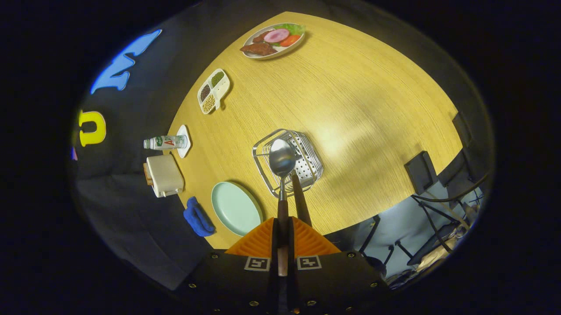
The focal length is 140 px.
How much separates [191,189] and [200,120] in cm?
34.7

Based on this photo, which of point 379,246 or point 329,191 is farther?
point 379,246

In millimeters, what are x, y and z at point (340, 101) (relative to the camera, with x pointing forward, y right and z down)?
(238, 109, -129)

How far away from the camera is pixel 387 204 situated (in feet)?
0.689

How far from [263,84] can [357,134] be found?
270 millimetres

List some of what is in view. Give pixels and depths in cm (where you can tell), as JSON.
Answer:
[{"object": "bench", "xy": [359, 109], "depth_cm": 22.3}, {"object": "wire cutlery holder", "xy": [307, 156]}, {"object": "blue cloth", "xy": [197, 217], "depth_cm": 43.9}, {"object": "white coaster", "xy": [183, 152], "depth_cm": 49.5}, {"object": "cream toaster", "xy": [165, 175], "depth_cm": 44.5}, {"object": "dark handle", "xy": [301, 199]}]

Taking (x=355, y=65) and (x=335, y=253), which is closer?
(x=335, y=253)

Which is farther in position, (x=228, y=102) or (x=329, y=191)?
(x=228, y=102)

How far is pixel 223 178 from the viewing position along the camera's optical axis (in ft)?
1.337

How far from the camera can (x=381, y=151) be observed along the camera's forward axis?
8.41 inches

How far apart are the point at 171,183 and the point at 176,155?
0.608ft

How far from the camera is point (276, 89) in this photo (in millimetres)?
300

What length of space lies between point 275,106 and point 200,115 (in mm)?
336

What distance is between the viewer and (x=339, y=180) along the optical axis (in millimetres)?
256

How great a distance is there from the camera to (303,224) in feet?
0.382

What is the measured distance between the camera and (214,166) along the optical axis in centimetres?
42.4

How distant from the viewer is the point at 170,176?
471mm

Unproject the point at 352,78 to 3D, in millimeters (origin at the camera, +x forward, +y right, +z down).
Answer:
(216, 139, -190)
